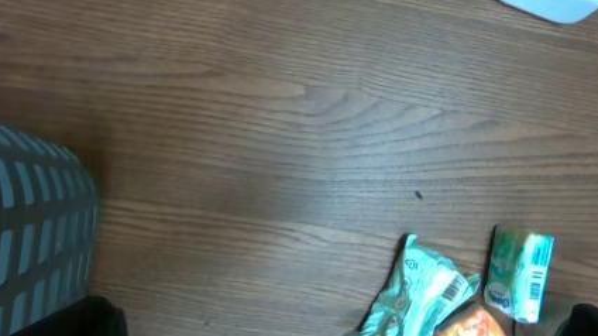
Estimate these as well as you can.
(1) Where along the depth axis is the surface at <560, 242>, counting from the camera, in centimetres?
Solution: 42.4 cm
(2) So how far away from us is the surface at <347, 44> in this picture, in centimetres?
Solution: 41.4 cm
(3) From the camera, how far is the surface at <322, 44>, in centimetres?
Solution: 41.3 cm
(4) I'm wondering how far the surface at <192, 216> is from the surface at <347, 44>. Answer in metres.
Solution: 0.206 m
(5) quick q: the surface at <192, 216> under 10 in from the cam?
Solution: No
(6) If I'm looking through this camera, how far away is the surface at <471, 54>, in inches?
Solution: 16.5 in
